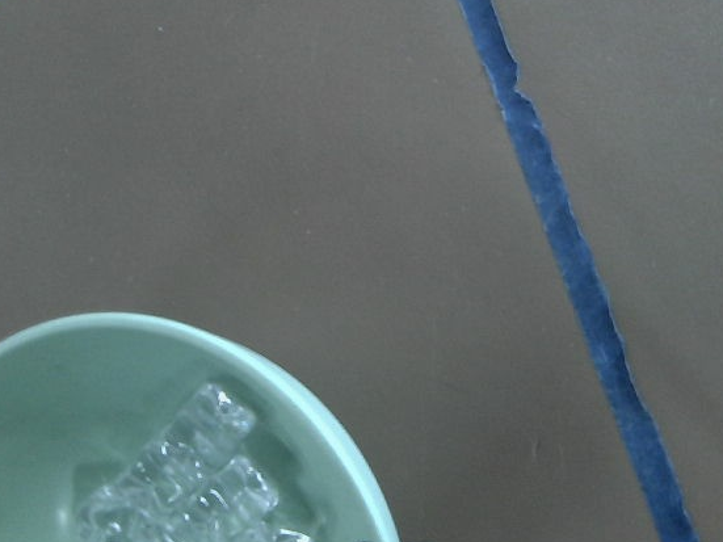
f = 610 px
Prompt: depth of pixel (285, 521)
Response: 18.0 centimetres or so.

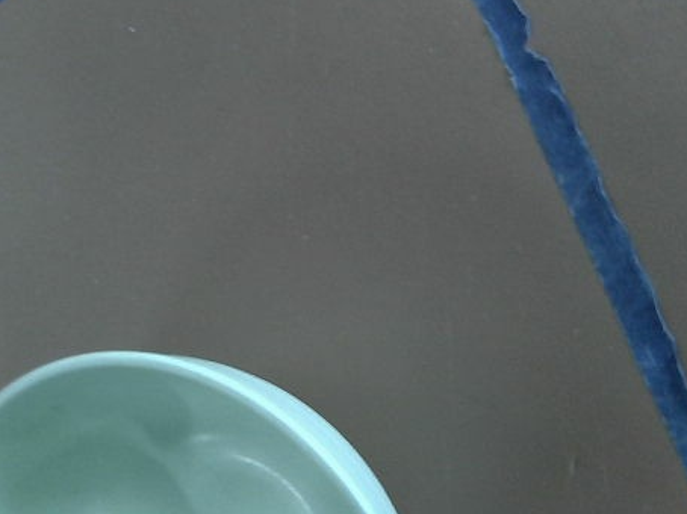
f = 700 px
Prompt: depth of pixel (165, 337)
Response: 21.4 centimetres or so.

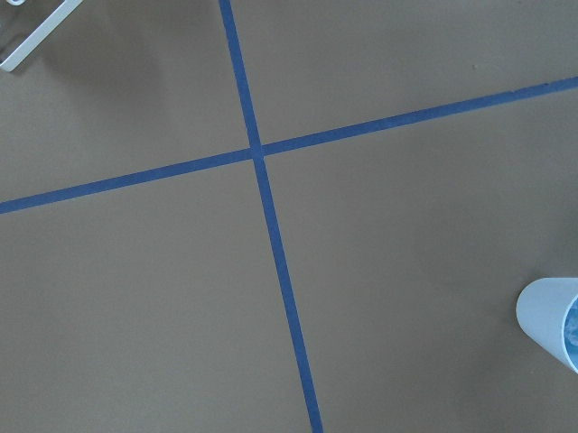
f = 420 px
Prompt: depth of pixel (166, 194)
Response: 37.8 centimetres or so.

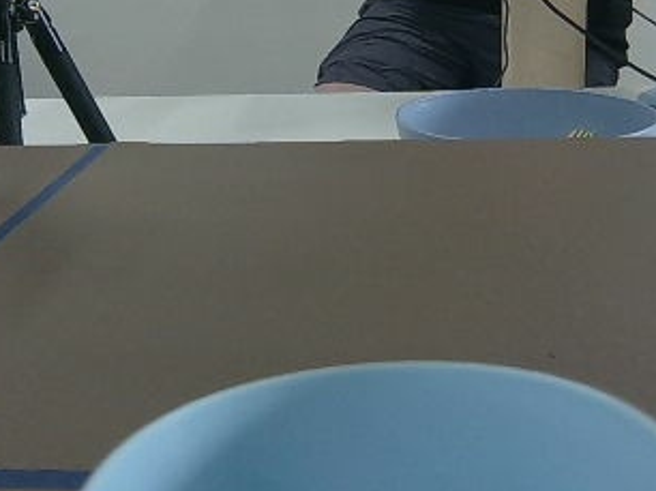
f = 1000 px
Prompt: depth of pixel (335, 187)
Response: 57.3 centimetres or so.

